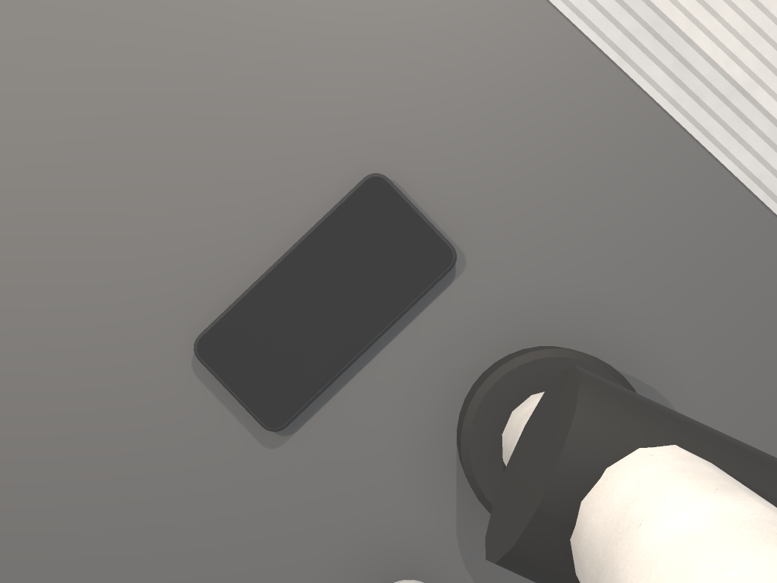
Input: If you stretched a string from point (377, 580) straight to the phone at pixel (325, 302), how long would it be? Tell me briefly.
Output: Just about 15.5 cm.
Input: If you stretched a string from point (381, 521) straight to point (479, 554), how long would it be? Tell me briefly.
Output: Just about 5.7 cm.
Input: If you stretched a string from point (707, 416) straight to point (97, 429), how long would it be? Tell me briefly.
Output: Just about 33.5 cm.
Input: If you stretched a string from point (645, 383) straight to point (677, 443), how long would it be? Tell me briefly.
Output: Just about 21.0 cm.
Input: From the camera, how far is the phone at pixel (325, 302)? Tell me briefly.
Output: It's 49.8 cm away.
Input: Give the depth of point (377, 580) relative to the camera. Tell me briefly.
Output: Its depth is about 50.4 cm.
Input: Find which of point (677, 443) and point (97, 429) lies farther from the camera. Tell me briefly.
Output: Point (97, 429) sits farther back.
